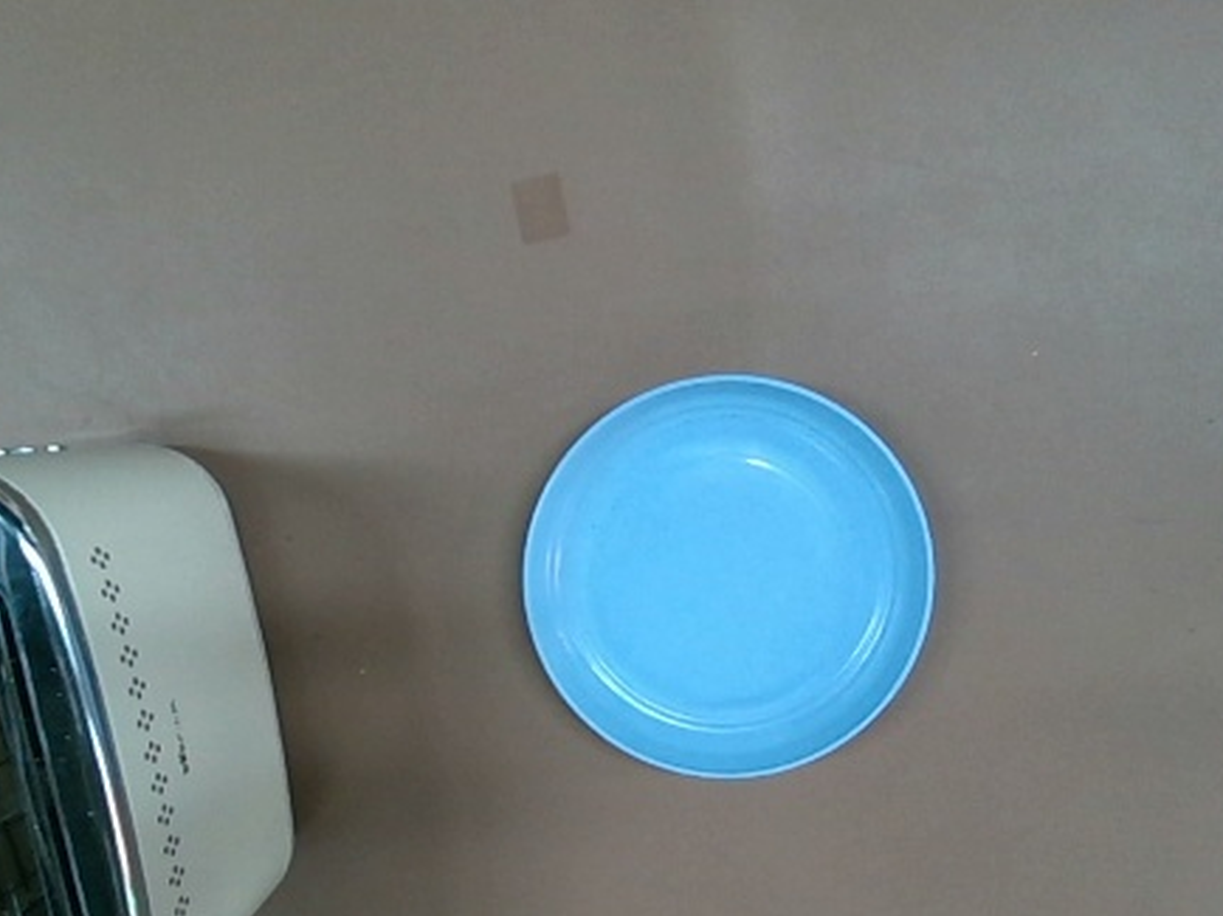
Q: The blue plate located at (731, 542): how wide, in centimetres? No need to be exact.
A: 20cm or so.
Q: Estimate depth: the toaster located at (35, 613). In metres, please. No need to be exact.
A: Approximately 0.39m.
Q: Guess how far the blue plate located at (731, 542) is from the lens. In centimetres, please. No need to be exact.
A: Its depth is about 54cm.
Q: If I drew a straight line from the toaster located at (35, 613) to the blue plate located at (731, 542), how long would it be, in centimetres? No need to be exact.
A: approx 31cm
